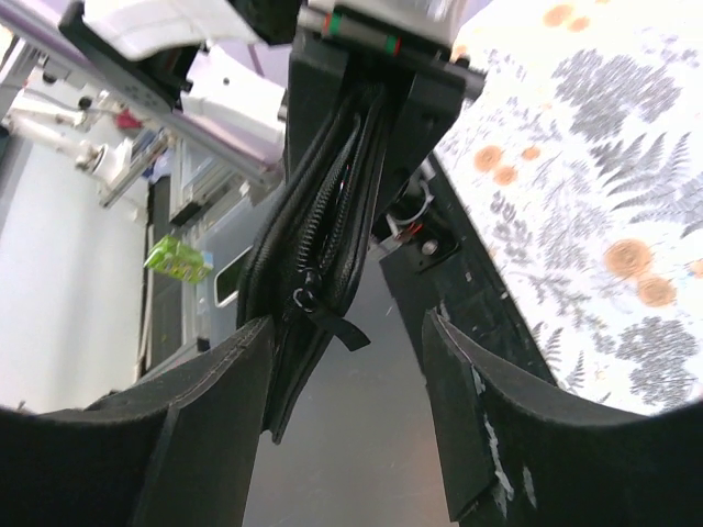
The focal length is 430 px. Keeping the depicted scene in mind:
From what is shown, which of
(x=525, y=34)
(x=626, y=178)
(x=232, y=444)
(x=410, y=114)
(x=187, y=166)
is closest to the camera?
(x=232, y=444)

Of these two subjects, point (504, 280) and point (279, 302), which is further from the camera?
point (504, 280)

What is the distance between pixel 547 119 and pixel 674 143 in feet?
0.463

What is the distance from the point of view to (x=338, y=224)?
138mm

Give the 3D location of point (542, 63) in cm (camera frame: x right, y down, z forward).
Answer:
(24.8, -26.8, 55.8)

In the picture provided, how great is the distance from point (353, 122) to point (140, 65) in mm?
341

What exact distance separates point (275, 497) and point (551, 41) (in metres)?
0.707

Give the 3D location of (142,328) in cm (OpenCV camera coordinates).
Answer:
(-123.0, 35.5, 251.7)

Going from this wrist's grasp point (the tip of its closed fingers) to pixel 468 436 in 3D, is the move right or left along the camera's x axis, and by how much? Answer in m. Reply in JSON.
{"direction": "right", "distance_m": 0.026}

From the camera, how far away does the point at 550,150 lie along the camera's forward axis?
505mm

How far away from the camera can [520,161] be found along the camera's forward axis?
52.5 centimetres

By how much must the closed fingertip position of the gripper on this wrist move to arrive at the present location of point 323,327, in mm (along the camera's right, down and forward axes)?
(-7, -1, -15)

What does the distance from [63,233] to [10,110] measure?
159.2cm

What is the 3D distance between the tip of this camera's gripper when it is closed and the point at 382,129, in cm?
7.7

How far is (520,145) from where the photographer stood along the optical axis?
53.3 centimetres

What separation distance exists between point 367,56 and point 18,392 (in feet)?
7.564

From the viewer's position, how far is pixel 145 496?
63mm

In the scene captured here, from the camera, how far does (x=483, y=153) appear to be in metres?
0.563

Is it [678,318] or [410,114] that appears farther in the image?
[678,318]

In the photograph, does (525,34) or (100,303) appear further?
(100,303)

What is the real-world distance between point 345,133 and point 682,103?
45.1 cm

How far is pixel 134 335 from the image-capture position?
2.448 meters

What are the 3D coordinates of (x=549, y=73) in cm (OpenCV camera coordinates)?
(25.2, -24.9, 54.5)

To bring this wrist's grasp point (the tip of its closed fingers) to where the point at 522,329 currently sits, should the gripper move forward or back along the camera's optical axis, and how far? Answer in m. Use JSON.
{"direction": "forward", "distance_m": 0.308}

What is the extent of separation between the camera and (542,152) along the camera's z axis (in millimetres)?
512

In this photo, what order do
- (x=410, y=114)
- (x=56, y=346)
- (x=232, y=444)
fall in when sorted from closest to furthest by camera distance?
(x=232, y=444)
(x=410, y=114)
(x=56, y=346)

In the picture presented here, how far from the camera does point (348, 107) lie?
0.165 meters
